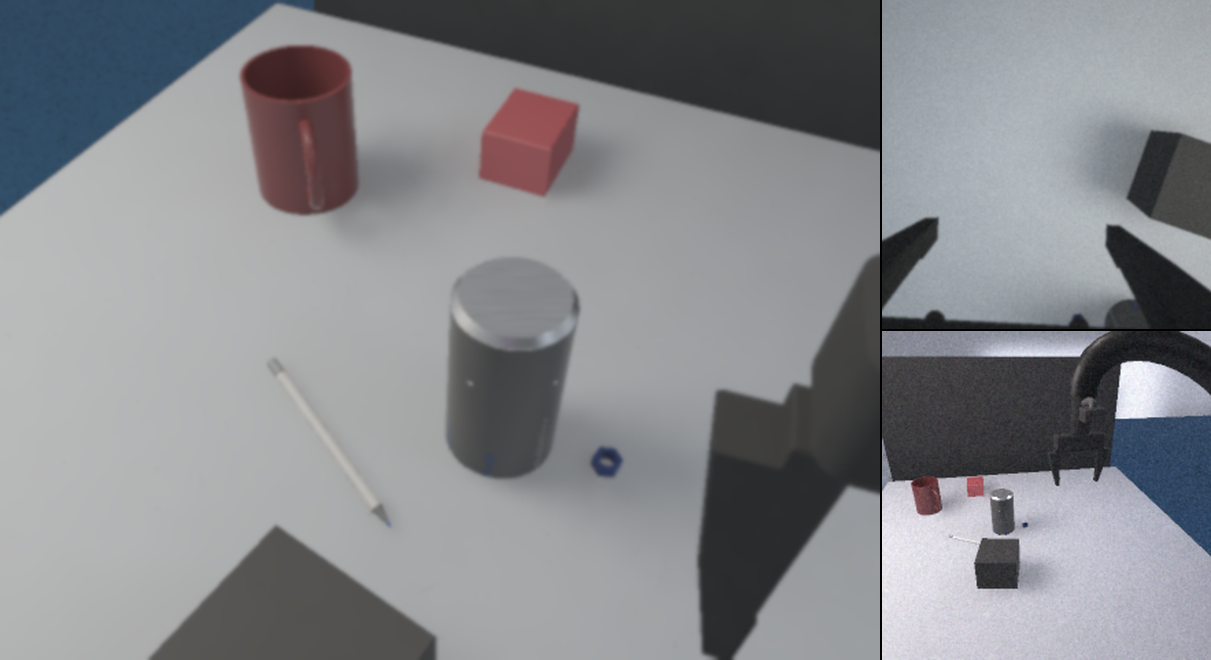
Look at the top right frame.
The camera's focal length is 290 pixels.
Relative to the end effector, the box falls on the right.
